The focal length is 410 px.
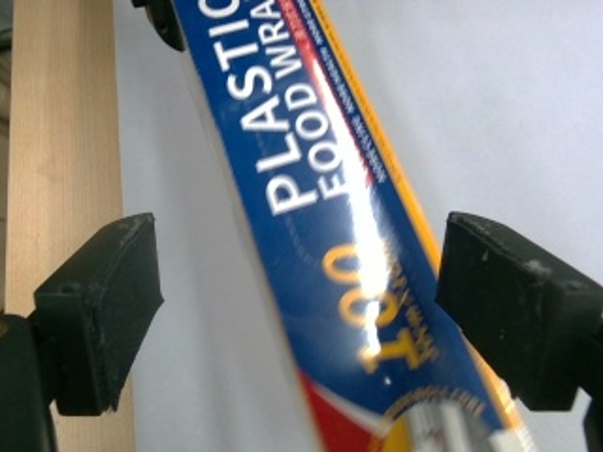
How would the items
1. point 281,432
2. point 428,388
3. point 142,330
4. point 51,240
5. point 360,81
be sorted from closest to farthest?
1. point 142,330
2. point 428,388
3. point 281,432
4. point 51,240
5. point 360,81

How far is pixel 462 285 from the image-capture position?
94mm

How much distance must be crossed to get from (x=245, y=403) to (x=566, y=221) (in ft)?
0.705

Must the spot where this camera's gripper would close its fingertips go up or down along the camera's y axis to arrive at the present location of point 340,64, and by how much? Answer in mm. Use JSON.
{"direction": "up", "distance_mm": 64}

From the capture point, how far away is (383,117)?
0.266 meters

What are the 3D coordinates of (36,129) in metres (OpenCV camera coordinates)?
(-0.174, -0.064, 0.258)

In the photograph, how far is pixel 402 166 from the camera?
0.841ft

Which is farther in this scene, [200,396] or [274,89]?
[200,396]

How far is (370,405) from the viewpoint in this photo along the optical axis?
0.122 m

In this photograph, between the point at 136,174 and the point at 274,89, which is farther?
the point at 136,174

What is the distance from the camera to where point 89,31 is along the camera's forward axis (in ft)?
0.926

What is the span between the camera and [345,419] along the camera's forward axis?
0.122m

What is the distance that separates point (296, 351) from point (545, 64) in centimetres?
28.2

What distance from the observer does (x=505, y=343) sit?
0.269 feet

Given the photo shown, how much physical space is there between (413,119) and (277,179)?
163 millimetres

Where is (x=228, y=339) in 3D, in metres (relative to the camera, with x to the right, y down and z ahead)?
(-0.038, 0.060, 0.214)

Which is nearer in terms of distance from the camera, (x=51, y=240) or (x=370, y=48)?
(x=51, y=240)

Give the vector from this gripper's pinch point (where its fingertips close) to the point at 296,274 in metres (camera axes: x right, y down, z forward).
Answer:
(-0.003, 0.009, 0.018)

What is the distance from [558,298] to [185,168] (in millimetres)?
210

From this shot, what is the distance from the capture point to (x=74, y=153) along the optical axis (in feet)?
0.836

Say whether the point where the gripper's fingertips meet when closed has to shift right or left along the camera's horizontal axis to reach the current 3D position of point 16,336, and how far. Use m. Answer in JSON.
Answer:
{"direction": "left", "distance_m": 0.046}

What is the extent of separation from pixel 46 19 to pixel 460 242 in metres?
0.330

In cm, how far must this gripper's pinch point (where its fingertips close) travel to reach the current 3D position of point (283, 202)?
2.8

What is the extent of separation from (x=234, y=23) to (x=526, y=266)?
0.129 m

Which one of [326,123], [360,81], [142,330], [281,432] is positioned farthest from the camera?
[360,81]

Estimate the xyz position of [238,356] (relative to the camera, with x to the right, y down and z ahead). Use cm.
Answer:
(-3.3, 6.8, 21.2)

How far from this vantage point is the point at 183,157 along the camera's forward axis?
0.801 ft
